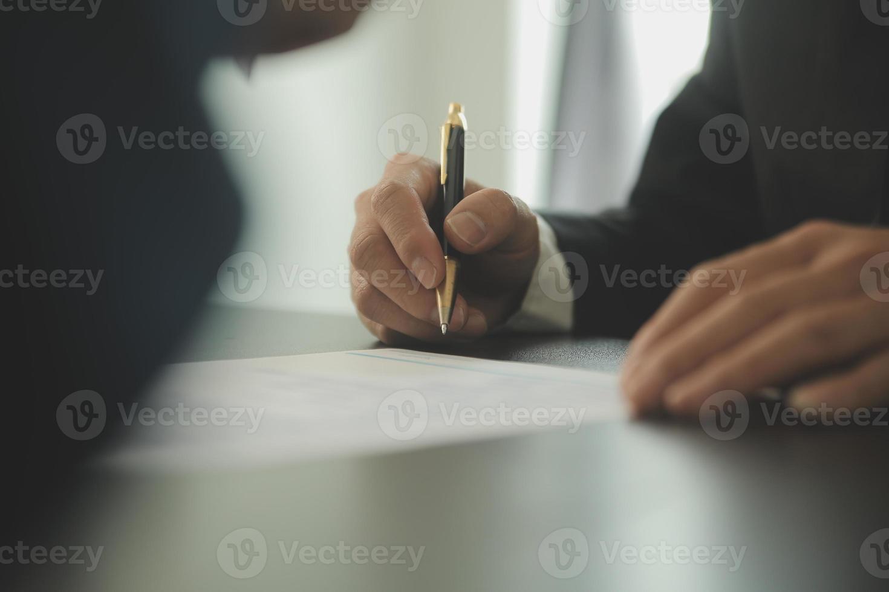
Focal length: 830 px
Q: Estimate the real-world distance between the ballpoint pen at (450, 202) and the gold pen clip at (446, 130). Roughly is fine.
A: 2 inches
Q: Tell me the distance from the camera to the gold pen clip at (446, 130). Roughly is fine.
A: 20 inches
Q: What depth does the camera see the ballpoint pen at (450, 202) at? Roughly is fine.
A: 20 inches
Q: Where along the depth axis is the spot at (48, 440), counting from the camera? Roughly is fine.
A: 13 inches
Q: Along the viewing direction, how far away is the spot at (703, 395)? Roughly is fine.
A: 14 inches
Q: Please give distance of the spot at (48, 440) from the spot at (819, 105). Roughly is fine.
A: 21 inches
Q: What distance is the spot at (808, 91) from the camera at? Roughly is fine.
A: 24 inches
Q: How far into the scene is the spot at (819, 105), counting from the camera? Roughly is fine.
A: 23 inches
